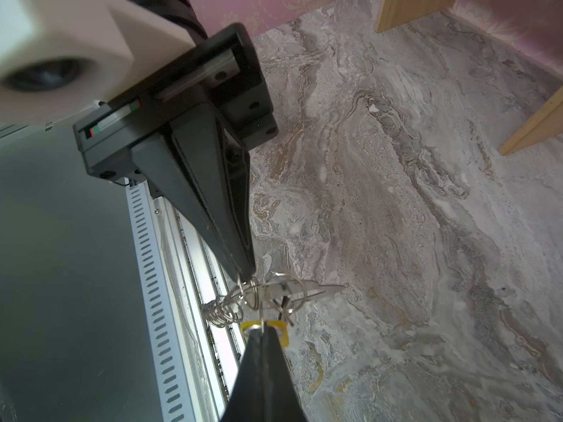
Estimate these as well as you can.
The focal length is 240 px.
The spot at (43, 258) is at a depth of 40.6 cm.
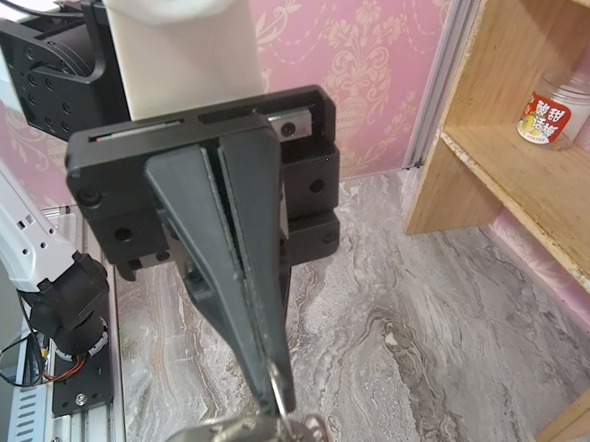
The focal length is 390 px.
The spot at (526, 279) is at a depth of 71.7 cm.
